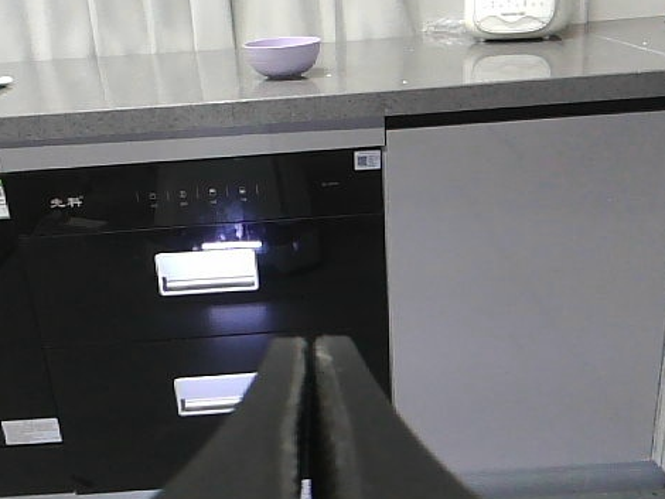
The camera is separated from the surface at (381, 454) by 3.3 in.
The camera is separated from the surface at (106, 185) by 43.0 in.
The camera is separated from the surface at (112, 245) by 44.6 in.
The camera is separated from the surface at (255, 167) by 42.8 in.
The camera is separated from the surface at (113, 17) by 62.6 in.
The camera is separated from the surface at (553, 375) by 49.3 in.
